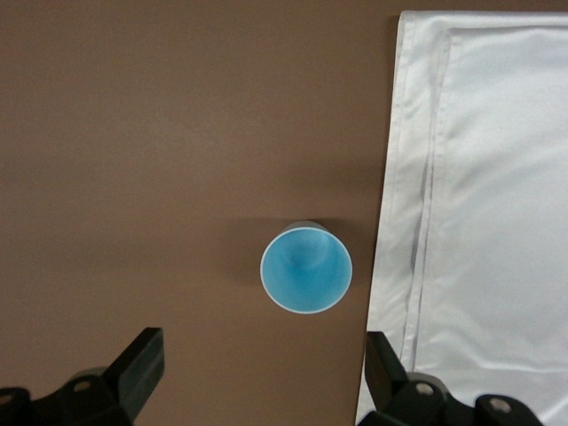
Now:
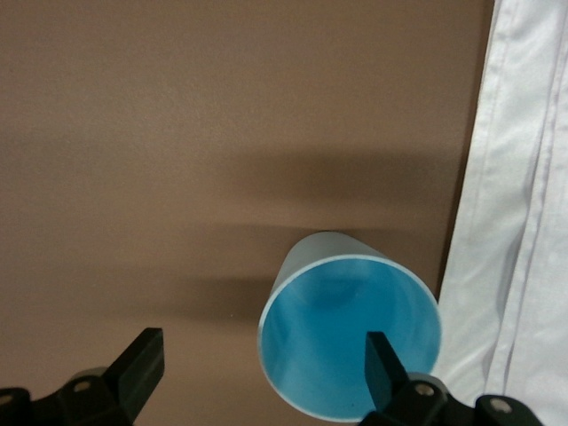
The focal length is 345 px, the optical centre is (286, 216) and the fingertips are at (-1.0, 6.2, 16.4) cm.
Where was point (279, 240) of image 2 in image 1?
[270, 228]
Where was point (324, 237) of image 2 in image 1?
[300, 223]
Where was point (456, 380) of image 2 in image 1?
[388, 311]
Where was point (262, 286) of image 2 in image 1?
[258, 255]
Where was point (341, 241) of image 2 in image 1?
[310, 224]
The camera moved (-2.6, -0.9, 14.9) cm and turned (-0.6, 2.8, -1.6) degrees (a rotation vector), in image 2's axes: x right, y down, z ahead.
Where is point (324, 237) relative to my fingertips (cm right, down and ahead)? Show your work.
Match in image 1: (300, 223)
Lens distortion: small
Without the rotation = (300, 223) rotated by (0.6, -2.8, 1.6) degrees = (283, 220)
Disparity in x = 283 - 324 = -41 px
Pixels from centre = 283 - 286 = -3 px
Depth = (focal length * move right - pixels from centre * move ahead) / disparity = (345 * (-2.6) - (-3) * 14.9) / (-41) = (-897 - (-44.7)) / (-41) = -852.3 / (-41) = 20.8 cm
Right of the camera = (x - centre x) * depth / focal length = (324 - 286) * 20.8 / 345 = 2.3 cm
Down from the camera = (y - centre y) * depth / focal length = (237 - 216) * 20.8 / 345 = 1.3 cm
Offset = (right, down, depth) - fingertips = (2.3, 1.3, 20.8) - (-1.0, 6.2, 16.4) = (3.3, -4.9, 4.4) cm
Between the fingers? no
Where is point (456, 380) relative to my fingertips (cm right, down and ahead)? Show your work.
Match in image 1: (388, 311)
Lens distortion: small
Without the rotation = (388, 311) rotated by (0.6, -2.8, 1.6) degrees = (367, 308)
Disparity in x = 367 - 456 = -89 px
Pixels from centre = 367 - 286 = 81 px
Depth = (focal length * move right - pixels from centre * move ahead) / disparity = (345 * (-2.6) - 81 * 14.9) / (-89) = (-897 - 1206.9) / (-89) = -2103.9 / (-89) = 23.6 cm
Right of the camera: about 11.8 cm
Down from the camera: about 11.4 cm
Offset = (right, down, depth) - fingertips = (11.8, 11.4, 23.6) - (-1.0, 6.2, 16.4) = (12.8, 5.2, 7.2) cm
Between the fingers? no
